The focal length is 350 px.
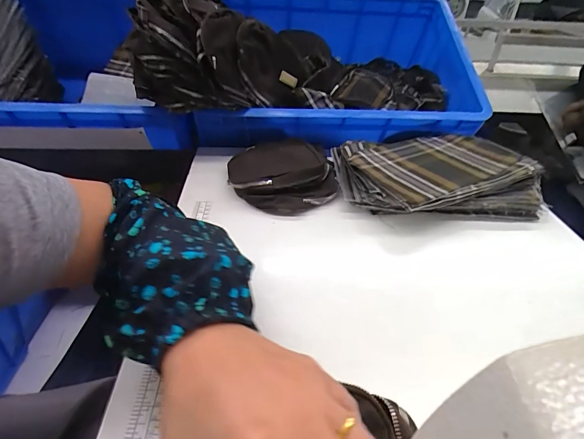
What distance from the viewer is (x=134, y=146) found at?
0.59 m

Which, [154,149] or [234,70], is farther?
[154,149]

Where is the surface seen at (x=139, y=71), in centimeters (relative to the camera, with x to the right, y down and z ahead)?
(-21.7, -21.1, 50.0)

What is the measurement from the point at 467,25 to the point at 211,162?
126.4 centimetres

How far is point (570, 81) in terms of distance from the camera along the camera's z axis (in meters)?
0.99

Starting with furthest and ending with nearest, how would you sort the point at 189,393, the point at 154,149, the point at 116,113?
the point at 154,149 > the point at 116,113 > the point at 189,393

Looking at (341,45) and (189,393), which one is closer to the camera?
(189,393)

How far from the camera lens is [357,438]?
191mm

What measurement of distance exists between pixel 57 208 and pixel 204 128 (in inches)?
13.88

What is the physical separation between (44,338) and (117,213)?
527mm

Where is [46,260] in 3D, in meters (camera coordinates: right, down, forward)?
(-0.190, 0.032, 0.271)

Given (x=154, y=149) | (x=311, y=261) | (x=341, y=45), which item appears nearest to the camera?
(x=311, y=261)

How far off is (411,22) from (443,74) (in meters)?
0.16

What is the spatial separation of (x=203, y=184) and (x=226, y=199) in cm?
5.6

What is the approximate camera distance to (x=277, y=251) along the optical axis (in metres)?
0.47

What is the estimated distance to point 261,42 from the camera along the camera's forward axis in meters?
0.58

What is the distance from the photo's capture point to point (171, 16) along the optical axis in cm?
48.7

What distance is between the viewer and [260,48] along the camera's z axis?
0.58 m

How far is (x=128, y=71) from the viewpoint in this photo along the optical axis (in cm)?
70.8

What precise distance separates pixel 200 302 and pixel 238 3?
2.263 ft

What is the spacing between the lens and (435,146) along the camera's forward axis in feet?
1.98

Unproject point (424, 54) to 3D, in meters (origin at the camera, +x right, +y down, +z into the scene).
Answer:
(0.360, -0.449, 0.955)

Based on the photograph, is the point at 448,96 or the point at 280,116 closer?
the point at 280,116
